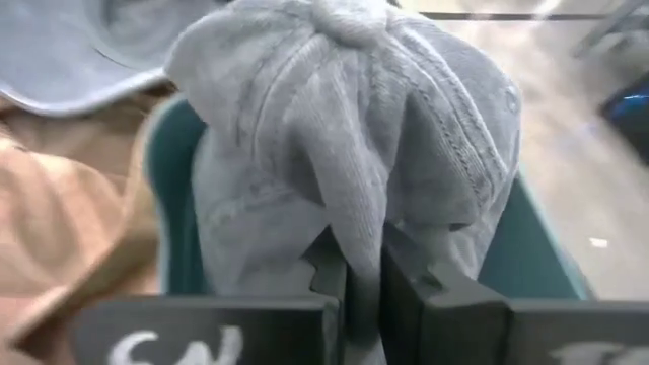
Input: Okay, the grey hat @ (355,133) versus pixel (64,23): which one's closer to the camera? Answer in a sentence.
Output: Between pixel (64,23) and the grey hat @ (355,133), the nearer to the camera turns out to be the grey hat @ (355,133).
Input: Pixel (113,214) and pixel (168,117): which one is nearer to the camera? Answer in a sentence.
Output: Measured from the camera, the closer of pixel (113,214) and pixel (168,117) is pixel (168,117).
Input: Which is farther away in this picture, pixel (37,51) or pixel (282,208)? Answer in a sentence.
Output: Comparing pixel (37,51) with pixel (282,208), the object at greater depth is pixel (37,51).
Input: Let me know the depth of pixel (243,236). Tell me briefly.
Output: Pixel (243,236) has a depth from the camera of 0.115 meters.
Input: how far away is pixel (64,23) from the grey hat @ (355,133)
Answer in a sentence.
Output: Going straight from the grey hat @ (355,133) to pixel (64,23) covers 0.279 meters.
